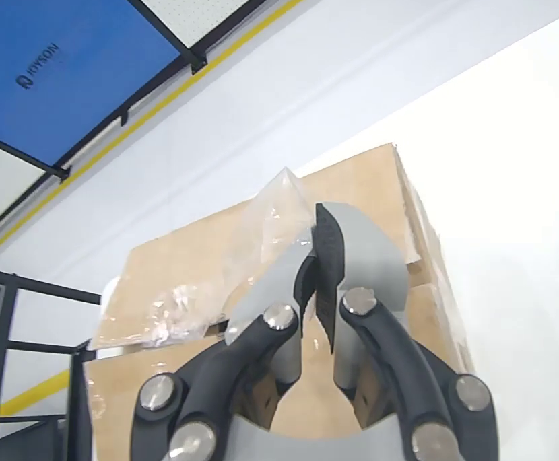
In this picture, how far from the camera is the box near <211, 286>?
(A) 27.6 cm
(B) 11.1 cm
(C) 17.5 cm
A

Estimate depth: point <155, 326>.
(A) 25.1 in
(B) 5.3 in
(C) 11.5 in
C

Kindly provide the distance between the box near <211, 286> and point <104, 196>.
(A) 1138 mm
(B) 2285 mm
B

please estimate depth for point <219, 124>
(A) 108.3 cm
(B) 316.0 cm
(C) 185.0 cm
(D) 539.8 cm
C

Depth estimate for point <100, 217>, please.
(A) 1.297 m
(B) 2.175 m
B

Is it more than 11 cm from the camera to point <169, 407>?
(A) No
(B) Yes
A

